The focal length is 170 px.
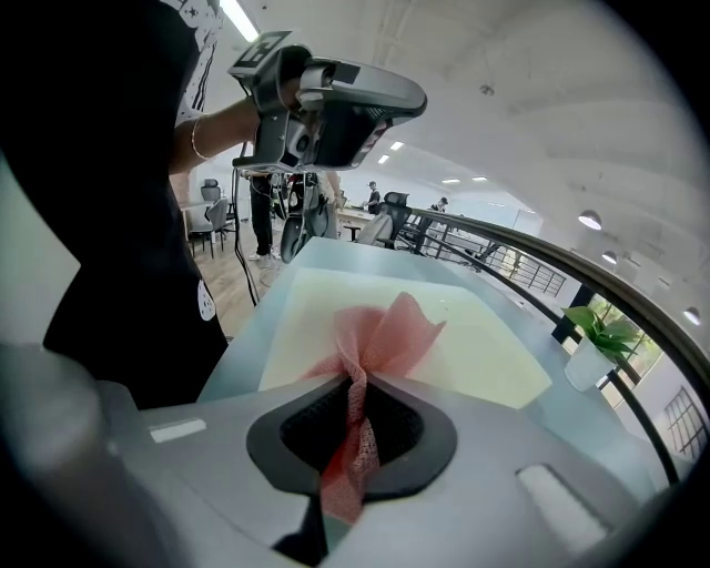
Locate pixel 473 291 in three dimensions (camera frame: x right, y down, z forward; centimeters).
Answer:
(41.6, 1.2, 51.6)

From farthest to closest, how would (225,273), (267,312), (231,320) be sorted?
(225,273)
(231,320)
(267,312)

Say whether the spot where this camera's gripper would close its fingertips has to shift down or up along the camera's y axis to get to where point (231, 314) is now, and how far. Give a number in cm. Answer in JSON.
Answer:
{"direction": "down", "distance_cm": 17.7}

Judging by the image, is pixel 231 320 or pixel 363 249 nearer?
pixel 363 249

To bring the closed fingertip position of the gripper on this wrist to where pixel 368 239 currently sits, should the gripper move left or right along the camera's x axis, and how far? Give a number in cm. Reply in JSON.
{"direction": "right", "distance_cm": 16.2}

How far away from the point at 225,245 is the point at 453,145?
4543 mm

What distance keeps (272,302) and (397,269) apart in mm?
404

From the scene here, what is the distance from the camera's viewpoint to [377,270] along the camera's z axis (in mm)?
493

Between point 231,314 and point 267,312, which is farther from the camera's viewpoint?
point 231,314

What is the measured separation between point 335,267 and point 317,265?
0.05 m

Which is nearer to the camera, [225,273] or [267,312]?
[267,312]

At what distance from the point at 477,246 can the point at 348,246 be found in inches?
179.82

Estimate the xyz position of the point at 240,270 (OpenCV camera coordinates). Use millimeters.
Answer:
(-1440, -222, 1873)

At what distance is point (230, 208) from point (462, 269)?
14.003 feet

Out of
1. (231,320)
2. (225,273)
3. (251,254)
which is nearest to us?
(231,320)

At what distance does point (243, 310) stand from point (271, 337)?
4.696ft

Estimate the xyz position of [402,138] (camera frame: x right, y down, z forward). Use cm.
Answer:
(85.2, -267.4, 234.8)

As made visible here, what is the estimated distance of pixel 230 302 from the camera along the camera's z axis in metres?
1.36

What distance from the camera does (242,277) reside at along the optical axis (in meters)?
1.75

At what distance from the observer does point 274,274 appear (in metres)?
1.94

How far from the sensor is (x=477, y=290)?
0.54 m

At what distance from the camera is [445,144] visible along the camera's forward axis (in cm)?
234.6

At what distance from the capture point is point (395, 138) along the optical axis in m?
2.36

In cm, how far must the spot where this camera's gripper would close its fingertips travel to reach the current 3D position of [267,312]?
18.3

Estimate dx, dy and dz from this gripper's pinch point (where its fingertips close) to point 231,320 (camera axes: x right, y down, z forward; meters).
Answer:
(-1.011, 0.215, 1.088)

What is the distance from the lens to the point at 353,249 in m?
0.65

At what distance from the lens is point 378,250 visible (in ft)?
2.33
